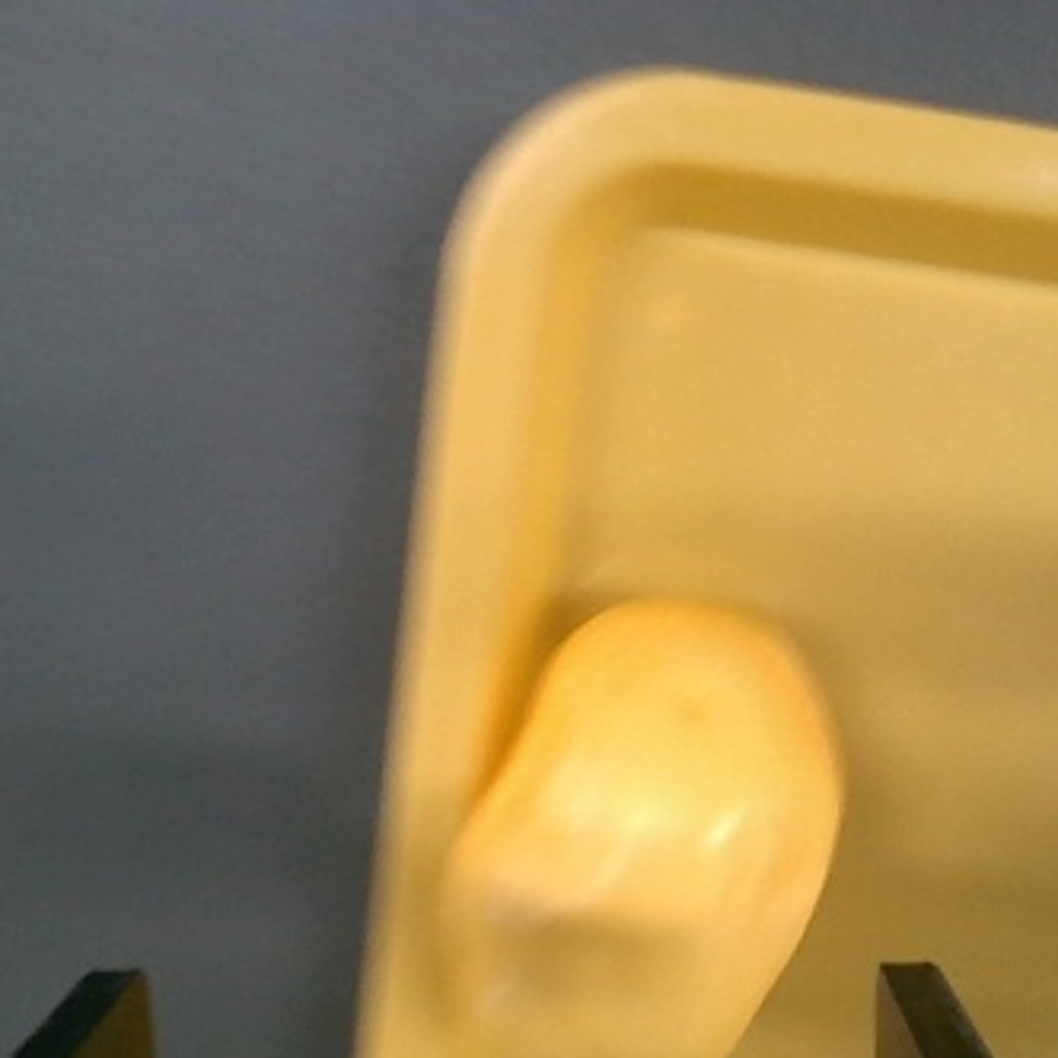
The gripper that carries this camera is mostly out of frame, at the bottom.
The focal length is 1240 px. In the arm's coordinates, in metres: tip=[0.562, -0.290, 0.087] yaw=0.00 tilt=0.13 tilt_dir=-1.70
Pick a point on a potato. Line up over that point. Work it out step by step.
Potato: pixel (648, 836)
Where the gripper would land: (545, 850)
Error right in the picture ≈ 0.018 m
Error up in the picture ≈ 0.003 m
Picture right, in the arm's axes = (cos(yaw), sin(yaw)) = (cos(0.00), sin(0.00)) = (1.000, 0.000)
Picture up, in the arm's axes = (-sin(yaw), cos(yaw)) = (0.000, 1.000)
Move = error right × picture right + error up × picture up = 0.018 × (1.000, 0.000) + 0.003 × (0.000, 1.000) = (0.018, 0.003) m
Goal = tip + move = (0.562, -0.290) + (0.018, 0.003) = (0.580, -0.287) m
Length of the move = √(0.018² + 0.003²) = 0.018 m
Already lined up (within 0.02 m)? 0.018 < 0.02, so yes
